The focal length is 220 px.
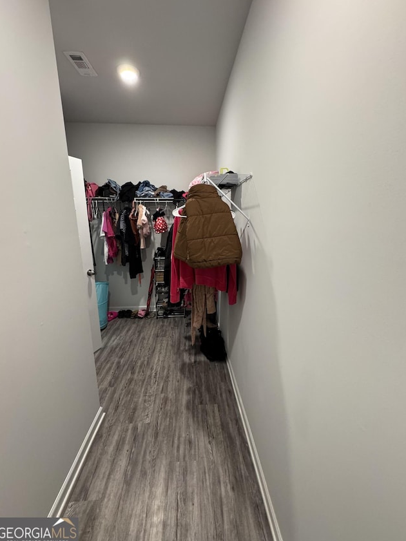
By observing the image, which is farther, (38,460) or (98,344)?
(98,344)

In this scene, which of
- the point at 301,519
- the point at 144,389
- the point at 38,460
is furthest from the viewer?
the point at 144,389

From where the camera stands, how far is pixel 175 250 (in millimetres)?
1507

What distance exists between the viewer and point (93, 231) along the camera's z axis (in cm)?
352

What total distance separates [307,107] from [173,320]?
321 centimetres

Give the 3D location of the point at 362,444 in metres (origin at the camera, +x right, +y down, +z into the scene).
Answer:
(0.39, 0.43, 0.54)

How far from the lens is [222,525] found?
1109 millimetres

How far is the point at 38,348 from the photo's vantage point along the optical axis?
1054 millimetres

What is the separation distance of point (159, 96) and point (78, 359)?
9.45ft

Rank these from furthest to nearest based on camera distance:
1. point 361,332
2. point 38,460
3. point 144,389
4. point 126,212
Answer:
point 126,212
point 144,389
point 38,460
point 361,332

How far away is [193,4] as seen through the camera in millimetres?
1455

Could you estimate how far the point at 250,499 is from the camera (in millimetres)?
1214

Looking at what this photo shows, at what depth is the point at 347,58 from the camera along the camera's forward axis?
57 centimetres

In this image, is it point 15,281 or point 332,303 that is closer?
point 332,303

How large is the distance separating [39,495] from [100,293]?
8.10ft

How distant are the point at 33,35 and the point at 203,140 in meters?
2.70

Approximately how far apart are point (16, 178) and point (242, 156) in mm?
1405

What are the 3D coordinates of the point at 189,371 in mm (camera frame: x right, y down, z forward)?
(-145, 1046, 2269)

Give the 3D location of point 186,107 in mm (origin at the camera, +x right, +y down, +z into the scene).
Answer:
(-215, -2115, 2831)

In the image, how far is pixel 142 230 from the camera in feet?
10.9

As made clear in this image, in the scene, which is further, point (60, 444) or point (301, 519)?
point (60, 444)

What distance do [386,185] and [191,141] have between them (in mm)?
3590

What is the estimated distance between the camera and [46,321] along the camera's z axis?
1115 mm
